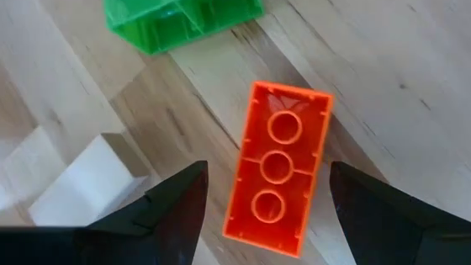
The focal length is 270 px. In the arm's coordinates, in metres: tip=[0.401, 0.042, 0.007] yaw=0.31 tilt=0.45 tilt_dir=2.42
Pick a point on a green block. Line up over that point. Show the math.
Green block: pixel (167, 8)
Going straight down, the gripper lands at: (274, 175)
Error right in the image ≈ -0.043 m
Error up in the image ≈ 0.069 m
Image right, in the arm's axes = (cos(yaw), sin(yaw)) = (cos(0.31), sin(0.31)) = (0.952, 0.305)
Image up, in the arm's axes = (-sin(yaw), cos(yaw)) = (-0.305, 0.952)
Move = error right × image right + error up × image up = -0.043 × (0.952, 0.305) + 0.069 × (-0.305, 0.952) = (-0.062, 0.053) m
Target = tip + move = (0.401, 0.042) + (-0.062, 0.053) = (0.339, 0.095) m
Distance to move = √((-0.062)² + 0.053²) = 0.082 m
Lined up to begin with (within 0.02 m)? 0.082 ≥ 0.02, so no
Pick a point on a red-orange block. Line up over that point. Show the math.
Red-orange block: pixel (289, 113)
Going straight down, the gripper lands at: (274, 175)
Error right in the image ≈ 0.007 m
Error up in the image ≈ 0.024 m
Image right, in the arm's axes = (cos(yaw), sin(yaw)) = (cos(0.31), sin(0.31)) = (0.952, 0.305)
Image up, in the arm's axes = (-sin(yaw), cos(yaw)) = (-0.305, 0.952)
Move = error right × image right + error up × image up = 0.007 × (0.952, 0.305) + 0.024 × (-0.305, 0.952) = (-0.001, 0.025) m
Target = tip + move = (0.401, 0.042) + (-0.001, 0.025) = (0.400, 0.067) m
Distance to move = √((-0.001)² + 0.025²) = 0.025 m
Lined up to begin with (within 0.02 m)? 0.025 ≥ 0.02, so no
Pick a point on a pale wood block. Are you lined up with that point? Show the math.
Pale wood block: pixel (108, 171)
Going straight down, the gripper lands at: (274, 175)
Error right in the image ≈ -0.081 m
Error up in the image ≈ 0.000 m
Image right, in the arm's axes = (cos(yaw), sin(yaw)) = (cos(0.31), sin(0.31)) = (0.952, 0.305)
Image up, in the arm's axes = (-sin(yaw), cos(yaw)) = (-0.305, 0.952)
Move = error right × image right + error up × image up = -0.081 × (0.952, 0.305) + 0.000 × (-0.305, 0.952) = (-0.077, -0.025) m
Target = tip + move = (0.401, 0.042) + (-0.077, -0.025) = (0.324, 0.017) m
Distance to move = √((-0.077)² + (-0.025)²) = 0.081 m
Lined up (within 0.02 m)? 0.081 ≥ 0.02, so no
